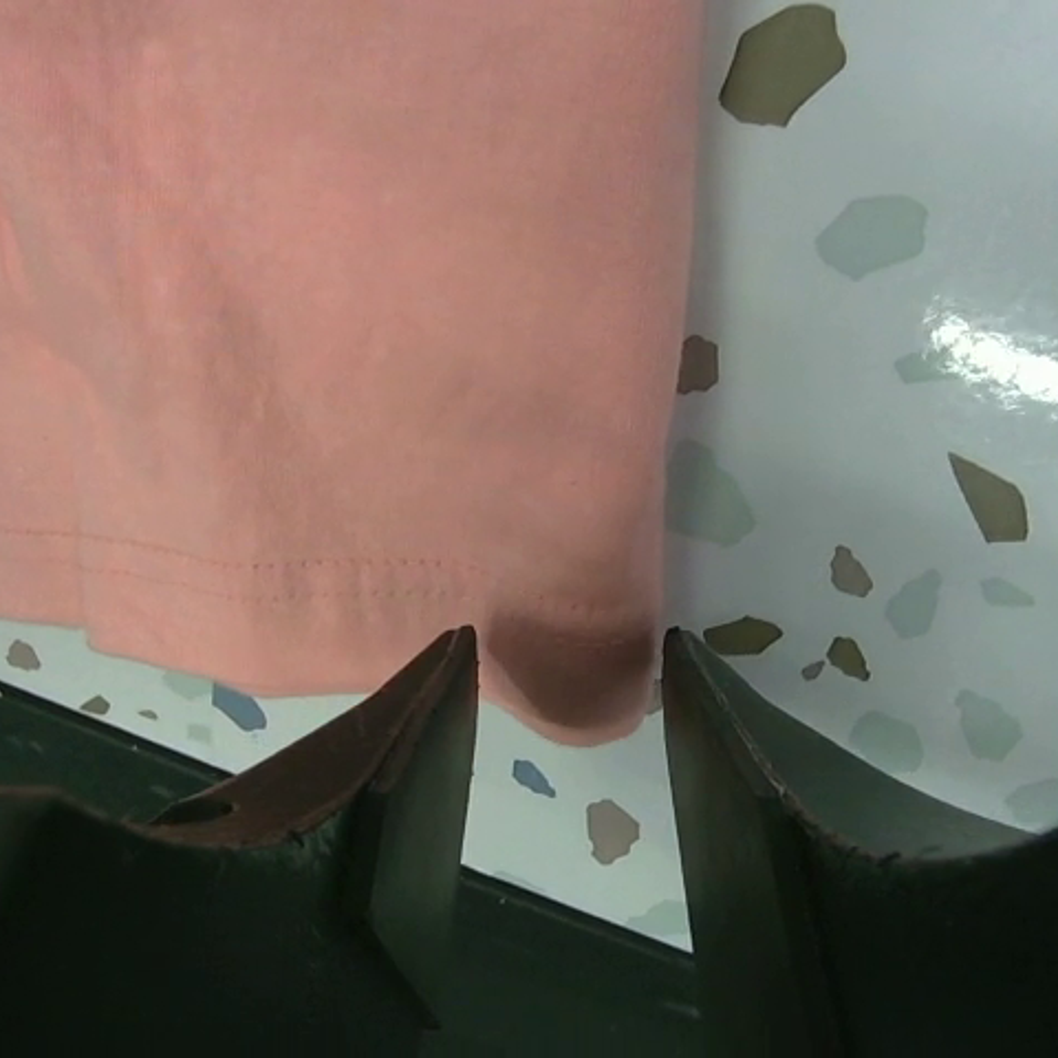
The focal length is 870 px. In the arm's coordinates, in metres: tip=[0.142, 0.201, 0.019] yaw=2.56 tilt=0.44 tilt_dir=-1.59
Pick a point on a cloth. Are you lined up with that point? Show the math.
Cloth: at (265, 309)
Spot straight below the gripper: (568, 644)
Offset right in the image ≈ -0.049 m
Offset up in the image ≈ 0.054 m
Image right, in the arm's axes = (cos(yaw), sin(yaw)) = (cos(2.56), sin(2.56)) = (-0.836, 0.549)
Image up, in the arm's axes = (-sin(yaw), cos(yaw)) = (-0.549, -0.836)
Move = offset right × image right + offset up × image up = -0.049 × (-0.836, 0.549) + 0.054 × (-0.549, -0.836) = (0.011, -0.072) m
Target = tip + move = (0.142, 0.201) + (0.011, -0.072) = (0.153, 0.129) m
Length of the move = √(0.011² + (-0.072)²) = 0.073 m
Lined up (within 0.02 m)? 0.073 ≥ 0.02, so no
